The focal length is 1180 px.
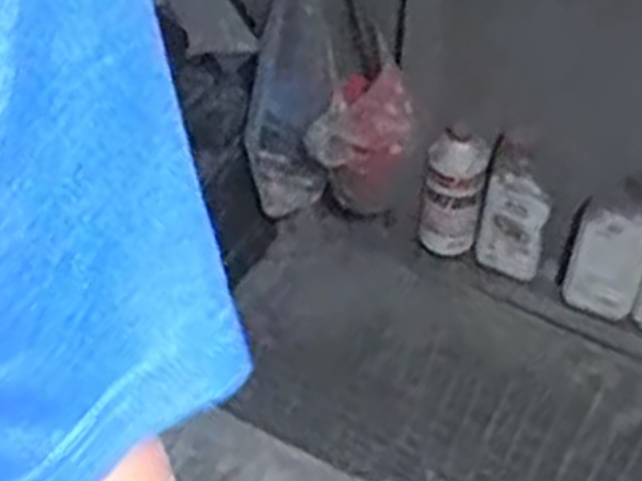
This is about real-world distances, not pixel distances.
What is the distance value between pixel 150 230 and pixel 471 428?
1.282m

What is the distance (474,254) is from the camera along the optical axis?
5.265 feet

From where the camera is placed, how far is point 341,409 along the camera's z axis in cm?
153.7

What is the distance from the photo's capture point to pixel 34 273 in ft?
0.889

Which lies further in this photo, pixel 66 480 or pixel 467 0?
pixel 467 0

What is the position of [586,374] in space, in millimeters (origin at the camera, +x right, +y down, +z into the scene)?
(342, 173, 1545)

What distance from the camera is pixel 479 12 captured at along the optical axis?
1.411 meters

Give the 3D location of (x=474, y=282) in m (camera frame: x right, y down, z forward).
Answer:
(0.208, 0.058, 1.619)

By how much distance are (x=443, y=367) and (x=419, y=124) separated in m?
0.324

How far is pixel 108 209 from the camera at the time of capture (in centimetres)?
28.2

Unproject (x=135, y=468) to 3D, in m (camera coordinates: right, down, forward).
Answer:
(-0.056, 0.069, 0.354)

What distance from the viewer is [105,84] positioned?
266 mm

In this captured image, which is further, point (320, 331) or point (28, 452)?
point (320, 331)

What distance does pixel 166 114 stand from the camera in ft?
0.933

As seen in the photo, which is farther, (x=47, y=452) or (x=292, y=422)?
(x=292, y=422)

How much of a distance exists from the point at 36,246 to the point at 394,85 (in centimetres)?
116.0

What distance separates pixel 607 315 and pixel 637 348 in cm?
5.8

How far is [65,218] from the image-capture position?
0.272 meters

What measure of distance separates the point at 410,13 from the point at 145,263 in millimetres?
1181

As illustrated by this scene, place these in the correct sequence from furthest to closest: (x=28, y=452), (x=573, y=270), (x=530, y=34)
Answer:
(x=573, y=270) > (x=530, y=34) > (x=28, y=452)

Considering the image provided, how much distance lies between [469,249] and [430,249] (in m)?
0.055

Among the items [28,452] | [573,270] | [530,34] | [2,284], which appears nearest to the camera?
[2,284]

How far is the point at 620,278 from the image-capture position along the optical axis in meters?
1.517
